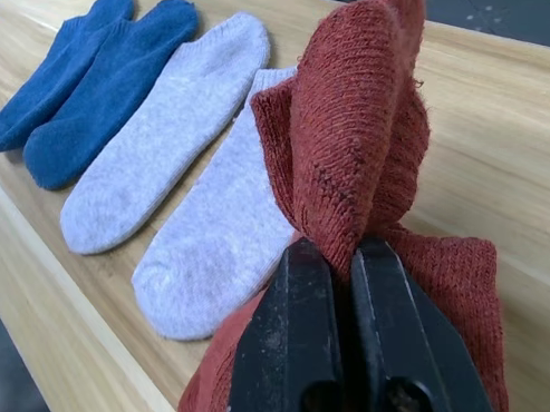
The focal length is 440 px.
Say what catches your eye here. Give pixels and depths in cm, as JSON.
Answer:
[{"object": "red sock", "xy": [356, 146], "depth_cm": 8.4}]

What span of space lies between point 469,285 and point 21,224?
0.335 meters

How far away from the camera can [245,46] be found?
0.280 metres

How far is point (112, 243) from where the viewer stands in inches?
10.62

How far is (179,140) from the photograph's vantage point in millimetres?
281

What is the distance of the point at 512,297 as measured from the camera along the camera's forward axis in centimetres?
16.5

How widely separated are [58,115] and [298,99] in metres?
0.317

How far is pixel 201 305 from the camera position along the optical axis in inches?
8.50

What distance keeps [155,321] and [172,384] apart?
3.2 centimetres

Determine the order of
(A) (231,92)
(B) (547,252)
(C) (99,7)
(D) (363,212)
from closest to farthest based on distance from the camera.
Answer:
(D) (363,212) → (B) (547,252) → (A) (231,92) → (C) (99,7)

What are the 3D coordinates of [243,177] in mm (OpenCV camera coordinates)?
(-17, -16, 245)

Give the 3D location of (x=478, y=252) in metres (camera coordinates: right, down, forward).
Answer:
(0.046, 0.010, 0.096)

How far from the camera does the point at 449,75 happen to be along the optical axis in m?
0.217

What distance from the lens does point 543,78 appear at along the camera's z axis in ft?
0.633

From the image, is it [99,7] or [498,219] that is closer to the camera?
[498,219]

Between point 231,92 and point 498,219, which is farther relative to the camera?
point 231,92

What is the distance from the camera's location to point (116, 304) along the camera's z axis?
0.252 meters

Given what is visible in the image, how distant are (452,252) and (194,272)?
15.7 cm
